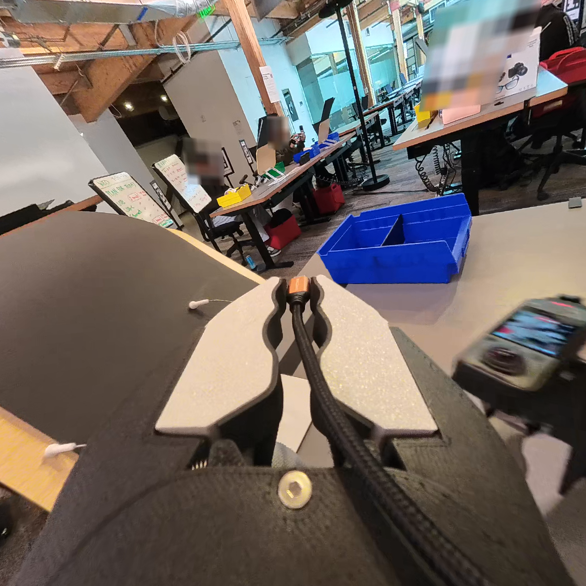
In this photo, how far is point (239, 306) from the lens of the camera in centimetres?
10.4

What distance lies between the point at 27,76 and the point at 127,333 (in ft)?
16.964

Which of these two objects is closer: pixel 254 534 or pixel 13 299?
pixel 254 534

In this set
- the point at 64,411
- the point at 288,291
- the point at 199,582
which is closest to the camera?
the point at 199,582

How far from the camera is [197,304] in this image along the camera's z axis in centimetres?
36.3

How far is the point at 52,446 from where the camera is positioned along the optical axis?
23.0cm

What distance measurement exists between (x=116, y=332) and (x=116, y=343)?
1.5 centimetres

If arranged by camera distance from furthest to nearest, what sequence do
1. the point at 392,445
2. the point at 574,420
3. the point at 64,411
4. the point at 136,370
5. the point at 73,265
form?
the point at 73,265, the point at 136,370, the point at 64,411, the point at 574,420, the point at 392,445

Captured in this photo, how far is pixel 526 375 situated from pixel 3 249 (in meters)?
0.613

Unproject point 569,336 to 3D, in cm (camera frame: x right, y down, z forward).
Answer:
(16.8, 2.7, 16.0)

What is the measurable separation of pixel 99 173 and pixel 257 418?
16.907 ft

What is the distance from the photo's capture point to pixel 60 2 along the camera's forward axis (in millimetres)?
2386

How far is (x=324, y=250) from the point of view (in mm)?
676

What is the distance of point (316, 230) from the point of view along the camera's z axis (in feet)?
10.823

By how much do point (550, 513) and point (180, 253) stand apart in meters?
0.521

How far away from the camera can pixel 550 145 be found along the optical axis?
2352 millimetres

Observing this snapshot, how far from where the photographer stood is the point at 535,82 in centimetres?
140.7

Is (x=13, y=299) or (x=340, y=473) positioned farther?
(x=13, y=299)

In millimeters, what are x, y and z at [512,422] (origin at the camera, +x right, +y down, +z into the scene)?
(226, 133, 269)

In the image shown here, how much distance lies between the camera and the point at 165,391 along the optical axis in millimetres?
71

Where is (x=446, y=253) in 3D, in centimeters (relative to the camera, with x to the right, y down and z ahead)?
(27.8, -7.1, 48.5)

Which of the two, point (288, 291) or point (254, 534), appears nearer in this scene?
point (254, 534)

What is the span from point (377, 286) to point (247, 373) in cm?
58.3
